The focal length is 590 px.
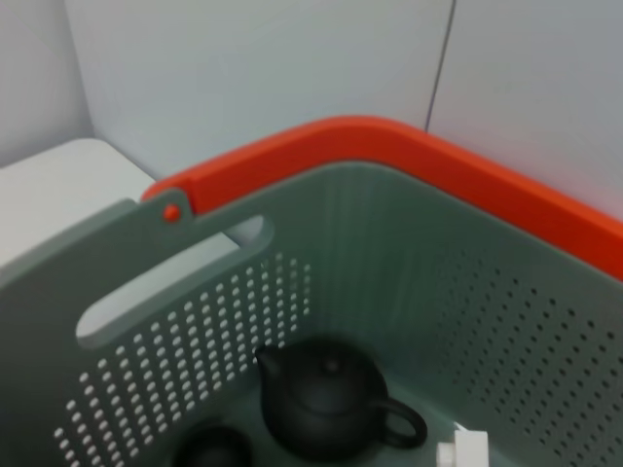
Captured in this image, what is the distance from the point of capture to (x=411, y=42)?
317 millimetres

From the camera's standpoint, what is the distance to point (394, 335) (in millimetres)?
403

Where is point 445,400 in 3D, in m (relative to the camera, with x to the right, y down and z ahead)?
(0.087, 0.112, 0.403)

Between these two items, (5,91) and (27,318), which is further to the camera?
(5,91)

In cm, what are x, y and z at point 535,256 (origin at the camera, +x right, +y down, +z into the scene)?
(11.0, 1.0, 29.8)

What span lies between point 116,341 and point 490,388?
224mm

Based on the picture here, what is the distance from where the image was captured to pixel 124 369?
306 millimetres

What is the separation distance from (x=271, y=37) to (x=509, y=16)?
0.166m

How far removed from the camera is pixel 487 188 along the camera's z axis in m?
0.300

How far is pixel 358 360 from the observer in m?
0.380

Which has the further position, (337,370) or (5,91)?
(5,91)

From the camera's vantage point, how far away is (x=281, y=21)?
374 millimetres

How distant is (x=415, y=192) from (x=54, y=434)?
0.725 ft

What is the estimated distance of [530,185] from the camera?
287 millimetres

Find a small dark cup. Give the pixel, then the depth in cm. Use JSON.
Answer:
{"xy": [212, 450], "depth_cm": 34.8}

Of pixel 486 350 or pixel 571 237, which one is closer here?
pixel 571 237

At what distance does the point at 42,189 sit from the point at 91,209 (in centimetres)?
6.0

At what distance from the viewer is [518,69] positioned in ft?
0.929
